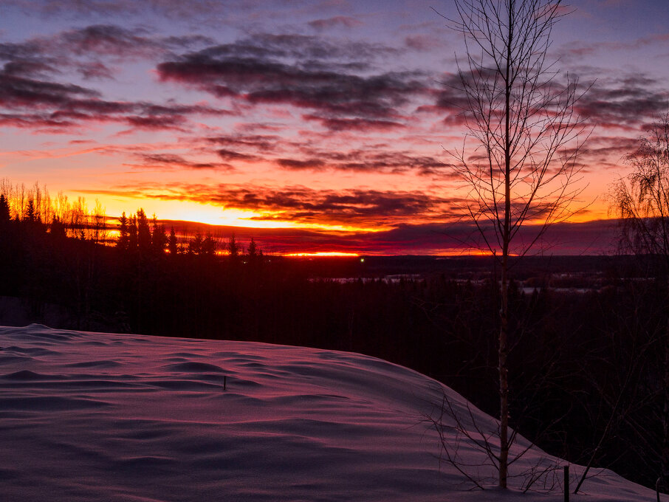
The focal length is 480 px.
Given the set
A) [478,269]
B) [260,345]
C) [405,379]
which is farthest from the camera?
[260,345]

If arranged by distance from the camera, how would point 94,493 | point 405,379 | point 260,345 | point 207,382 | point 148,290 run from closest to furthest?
point 94,493 < point 207,382 < point 405,379 < point 260,345 < point 148,290

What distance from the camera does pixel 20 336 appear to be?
30.9ft

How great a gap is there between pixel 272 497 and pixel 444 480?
1.39 metres

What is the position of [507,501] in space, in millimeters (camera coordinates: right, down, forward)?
(1227, 1775, 3392)

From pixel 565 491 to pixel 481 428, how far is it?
11.5ft

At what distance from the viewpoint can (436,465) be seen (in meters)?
4.06

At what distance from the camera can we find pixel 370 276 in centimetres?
7474

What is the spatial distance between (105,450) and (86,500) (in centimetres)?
84

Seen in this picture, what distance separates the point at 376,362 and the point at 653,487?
8.42 metres

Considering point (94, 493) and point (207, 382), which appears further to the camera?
point (207, 382)

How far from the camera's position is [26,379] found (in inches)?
235

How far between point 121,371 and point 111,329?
4071 cm

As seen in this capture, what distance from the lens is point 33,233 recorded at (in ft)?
194

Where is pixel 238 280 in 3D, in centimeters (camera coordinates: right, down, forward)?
(-949, 295, 4774)

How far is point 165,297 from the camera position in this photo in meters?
45.2

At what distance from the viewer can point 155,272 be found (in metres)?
45.0

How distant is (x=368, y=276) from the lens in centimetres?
7644

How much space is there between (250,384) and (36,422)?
8.67 feet

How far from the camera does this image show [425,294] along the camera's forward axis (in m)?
4.83

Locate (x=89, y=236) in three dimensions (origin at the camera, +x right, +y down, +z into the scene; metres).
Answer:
(-28.64, -1.70, 57.17)

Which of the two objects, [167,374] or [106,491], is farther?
[167,374]

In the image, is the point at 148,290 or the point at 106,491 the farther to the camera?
the point at 148,290
